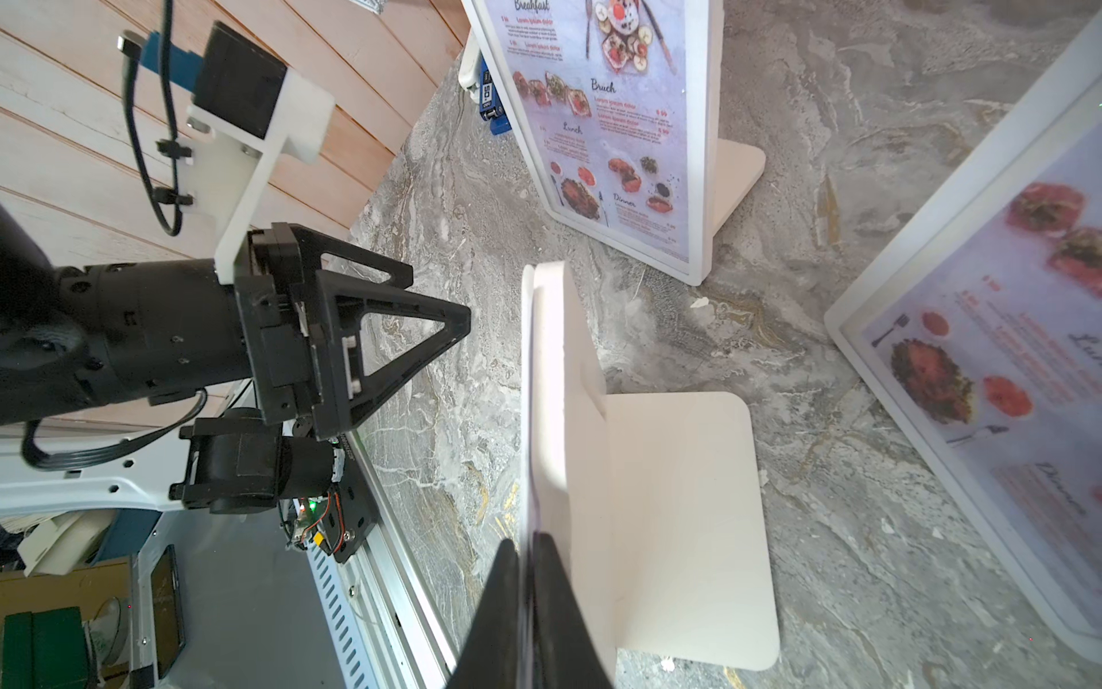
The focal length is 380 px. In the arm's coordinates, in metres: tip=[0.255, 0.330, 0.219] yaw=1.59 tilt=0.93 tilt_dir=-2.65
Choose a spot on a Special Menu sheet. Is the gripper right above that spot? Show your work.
Special Menu sheet: at (594, 55)
Where the gripper would land: (688, 513)
Gap right in the picture: about 0.007 m (measured in the arm's xy plane; from this camera angle, the point appears left of the landing spot)
Gap up in the picture: about 0.215 m
Picture right, in the arm's axes = (cos(yaw), sin(yaw)) = (cos(1.59), sin(1.59)) = (-0.019, 1.000)
Picture up, in the arm's axes = (-sin(yaw), cos(yaw)) = (-1.000, -0.019)
Move = gap right * picture right + gap up * picture up = 0.007 * (-0.019, 1.000) + 0.215 * (-1.000, -0.019) = (-0.215, 0.003) m
Goal = tip + move = (0.255, 0.330) + (-0.215, 0.003) = (0.040, 0.333) m
Length of the move = sqrt((-0.215)^2 + 0.003^2) = 0.215 m
Lined up (within 0.02 m)? 0.215 >= 0.02, so no
